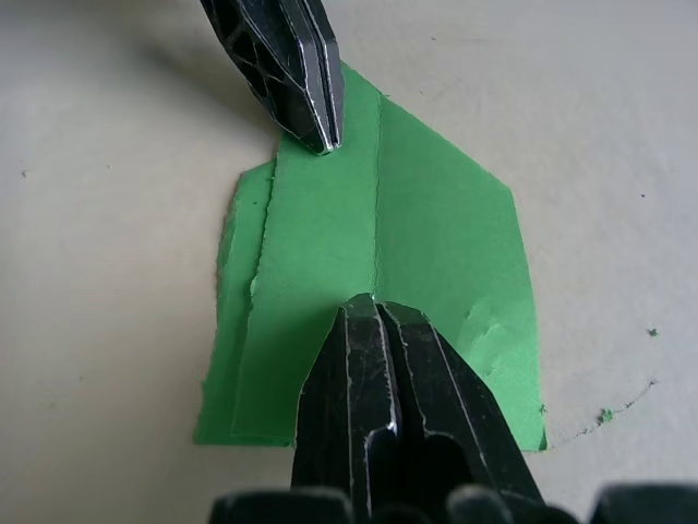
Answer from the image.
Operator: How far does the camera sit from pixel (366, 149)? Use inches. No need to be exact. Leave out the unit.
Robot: 5
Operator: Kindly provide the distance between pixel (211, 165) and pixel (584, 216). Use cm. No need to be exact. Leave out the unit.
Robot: 12
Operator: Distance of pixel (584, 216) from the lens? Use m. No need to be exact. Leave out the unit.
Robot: 0.13
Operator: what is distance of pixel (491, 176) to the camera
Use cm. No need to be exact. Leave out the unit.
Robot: 14
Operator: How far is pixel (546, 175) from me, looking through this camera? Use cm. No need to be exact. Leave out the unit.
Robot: 14
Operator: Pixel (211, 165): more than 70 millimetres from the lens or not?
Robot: yes
